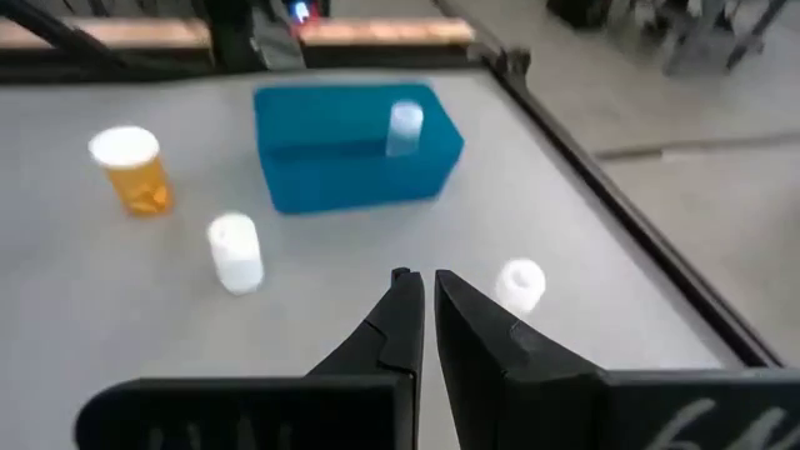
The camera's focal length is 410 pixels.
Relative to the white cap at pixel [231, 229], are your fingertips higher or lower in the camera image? lower
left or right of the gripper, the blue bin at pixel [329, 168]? left
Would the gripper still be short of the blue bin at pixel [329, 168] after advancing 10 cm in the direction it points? yep
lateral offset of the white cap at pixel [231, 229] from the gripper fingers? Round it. left 13 cm
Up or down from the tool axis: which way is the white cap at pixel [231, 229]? down
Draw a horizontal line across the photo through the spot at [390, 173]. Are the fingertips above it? nope
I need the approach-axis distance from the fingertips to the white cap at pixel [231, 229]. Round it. about 17 cm
